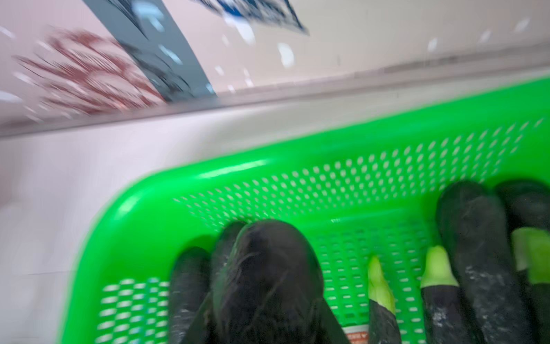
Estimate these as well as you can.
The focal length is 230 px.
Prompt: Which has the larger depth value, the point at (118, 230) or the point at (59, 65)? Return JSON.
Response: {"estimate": "point at (59, 65)"}

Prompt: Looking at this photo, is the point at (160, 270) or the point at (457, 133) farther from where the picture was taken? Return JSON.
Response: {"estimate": "point at (160, 270)"}

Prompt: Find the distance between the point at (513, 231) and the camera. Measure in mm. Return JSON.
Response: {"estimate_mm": 163}

